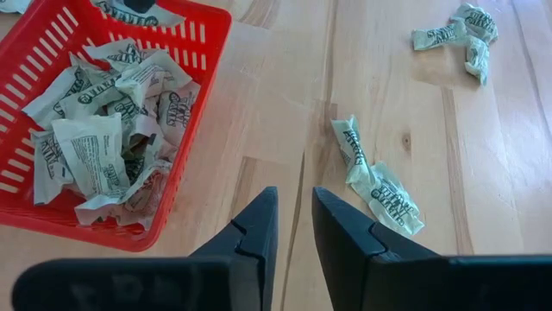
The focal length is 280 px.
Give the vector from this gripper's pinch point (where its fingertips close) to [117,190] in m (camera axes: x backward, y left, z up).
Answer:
(-0.032, 0.090, 0.000)

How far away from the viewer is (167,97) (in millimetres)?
200

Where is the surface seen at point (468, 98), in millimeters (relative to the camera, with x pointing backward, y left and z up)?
(-260, -181, 53)

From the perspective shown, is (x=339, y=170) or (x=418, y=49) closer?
(x=339, y=170)

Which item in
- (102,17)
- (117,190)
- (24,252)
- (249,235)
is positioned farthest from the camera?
(102,17)

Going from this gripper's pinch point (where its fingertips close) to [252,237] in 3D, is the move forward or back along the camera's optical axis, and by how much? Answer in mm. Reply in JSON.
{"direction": "back", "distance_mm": 42}

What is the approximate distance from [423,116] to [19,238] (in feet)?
1.001

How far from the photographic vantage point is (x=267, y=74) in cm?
24.0

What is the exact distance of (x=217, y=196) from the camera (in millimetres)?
193

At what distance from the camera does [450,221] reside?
21.0 cm

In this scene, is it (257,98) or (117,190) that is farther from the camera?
(257,98)

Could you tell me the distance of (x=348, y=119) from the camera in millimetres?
233

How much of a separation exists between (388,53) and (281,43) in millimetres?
104

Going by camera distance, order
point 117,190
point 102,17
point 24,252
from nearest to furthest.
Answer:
1. point 117,190
2. point 24,252
3. point 102,17

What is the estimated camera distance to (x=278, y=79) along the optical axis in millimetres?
239

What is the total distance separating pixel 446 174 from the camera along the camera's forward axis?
0.741 feet

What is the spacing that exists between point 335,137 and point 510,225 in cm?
15.1

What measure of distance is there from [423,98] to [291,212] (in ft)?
0.535

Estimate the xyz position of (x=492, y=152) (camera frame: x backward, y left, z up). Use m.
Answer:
(-0.240, -0.187, 0.002)

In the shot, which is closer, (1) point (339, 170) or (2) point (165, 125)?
(2) point (165, 125)

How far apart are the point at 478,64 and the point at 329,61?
5.96 inches

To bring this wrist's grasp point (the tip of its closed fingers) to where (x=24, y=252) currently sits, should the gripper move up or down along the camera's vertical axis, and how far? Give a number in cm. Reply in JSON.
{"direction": "down", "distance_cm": 3.9}

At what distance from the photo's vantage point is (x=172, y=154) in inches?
6.98

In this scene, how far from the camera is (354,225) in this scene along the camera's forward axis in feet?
0.235

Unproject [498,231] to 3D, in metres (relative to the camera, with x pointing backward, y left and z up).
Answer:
(-0.212, -0.170, -0.059)

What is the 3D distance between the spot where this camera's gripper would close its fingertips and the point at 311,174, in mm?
101

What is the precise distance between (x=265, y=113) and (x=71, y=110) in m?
0.130
